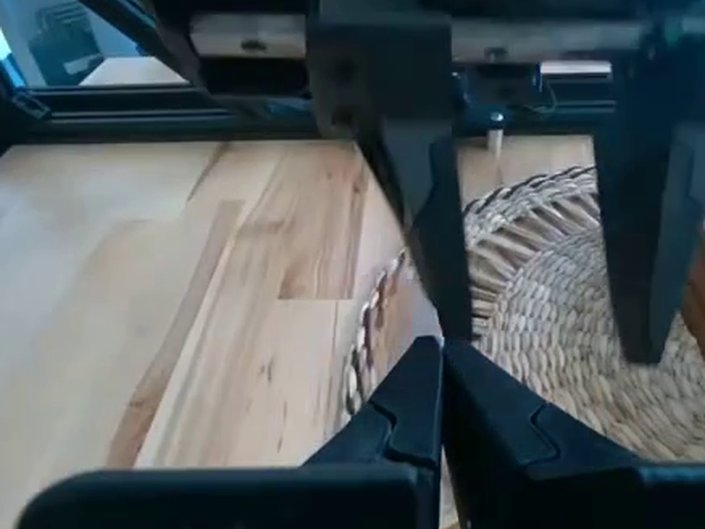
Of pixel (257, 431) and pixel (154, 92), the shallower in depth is pixel (257, 431).
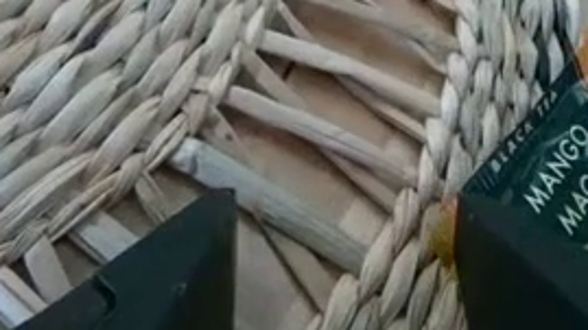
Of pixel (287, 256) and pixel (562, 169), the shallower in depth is pixel (287, 256).
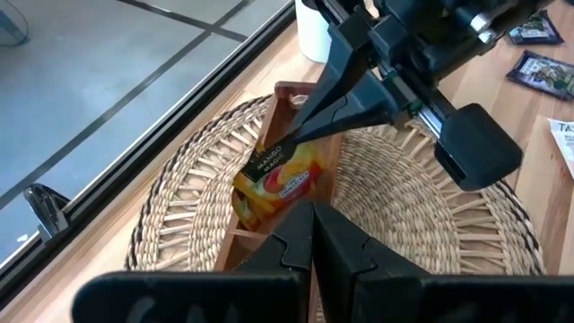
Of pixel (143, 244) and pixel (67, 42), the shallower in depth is pixel (143, 244).
